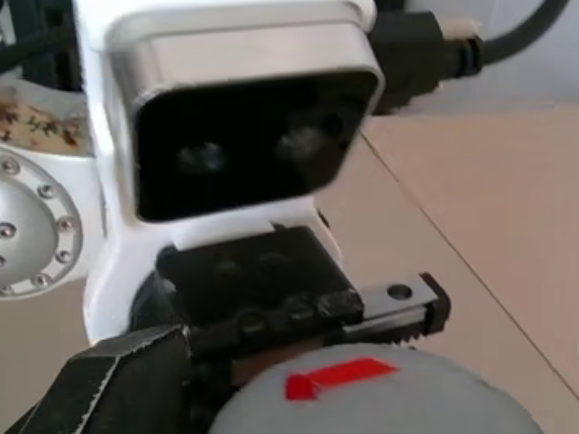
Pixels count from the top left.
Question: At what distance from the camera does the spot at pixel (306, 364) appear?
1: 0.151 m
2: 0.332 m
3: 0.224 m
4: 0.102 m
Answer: 4

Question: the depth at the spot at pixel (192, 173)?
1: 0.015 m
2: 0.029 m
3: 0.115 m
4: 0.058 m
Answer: 3

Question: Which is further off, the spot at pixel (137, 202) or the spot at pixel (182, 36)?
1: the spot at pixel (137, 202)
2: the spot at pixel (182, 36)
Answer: 1

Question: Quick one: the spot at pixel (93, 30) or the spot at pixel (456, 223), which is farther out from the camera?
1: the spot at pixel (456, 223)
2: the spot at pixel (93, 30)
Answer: 1

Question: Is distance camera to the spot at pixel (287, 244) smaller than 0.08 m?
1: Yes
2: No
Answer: 2

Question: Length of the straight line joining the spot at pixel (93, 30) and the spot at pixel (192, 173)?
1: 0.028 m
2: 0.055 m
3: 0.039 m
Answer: 1

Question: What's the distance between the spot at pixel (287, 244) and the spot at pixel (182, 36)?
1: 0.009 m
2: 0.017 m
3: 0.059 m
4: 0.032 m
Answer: 3

